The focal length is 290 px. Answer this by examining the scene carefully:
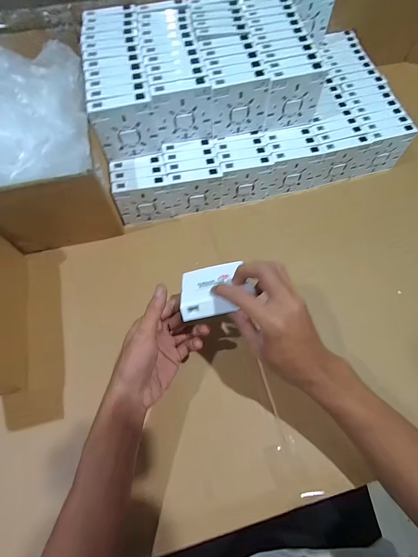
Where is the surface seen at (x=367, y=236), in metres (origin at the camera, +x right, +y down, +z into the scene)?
(0.323, -0.086, 0.588)

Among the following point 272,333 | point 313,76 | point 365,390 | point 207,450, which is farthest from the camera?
point 313,76

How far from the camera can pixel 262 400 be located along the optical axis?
0.399 metres

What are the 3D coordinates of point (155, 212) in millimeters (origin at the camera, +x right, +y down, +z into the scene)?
(-92, -114, 500)

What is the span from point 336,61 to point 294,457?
2.264 feet

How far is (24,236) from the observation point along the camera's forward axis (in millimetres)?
453

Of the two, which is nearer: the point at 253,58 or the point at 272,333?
the point at 272,333

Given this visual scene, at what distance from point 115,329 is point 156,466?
7.32 inches

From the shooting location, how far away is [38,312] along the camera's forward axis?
0.456 meters

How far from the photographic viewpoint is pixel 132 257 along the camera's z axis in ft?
1.517

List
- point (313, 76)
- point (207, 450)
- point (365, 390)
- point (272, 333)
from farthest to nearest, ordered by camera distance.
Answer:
1. point (313, 76)
2. point (207, 450)
3. point (365, 390)
4. point (272, 333)

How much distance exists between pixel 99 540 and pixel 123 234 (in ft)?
1.322

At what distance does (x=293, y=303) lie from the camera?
11.21 inches

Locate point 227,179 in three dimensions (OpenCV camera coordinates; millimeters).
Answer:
(31, -162, 472)

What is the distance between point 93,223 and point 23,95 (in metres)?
0.221

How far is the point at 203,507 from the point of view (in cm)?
34.5

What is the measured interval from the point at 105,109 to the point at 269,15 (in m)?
0.323

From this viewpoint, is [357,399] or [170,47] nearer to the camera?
[357,399]

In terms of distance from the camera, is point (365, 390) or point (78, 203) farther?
point (78, 203)

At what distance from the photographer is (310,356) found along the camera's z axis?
0.288 metres

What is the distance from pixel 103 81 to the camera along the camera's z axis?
406 millimetres

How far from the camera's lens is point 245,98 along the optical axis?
43.1cm

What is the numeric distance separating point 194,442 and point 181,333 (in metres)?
0.141
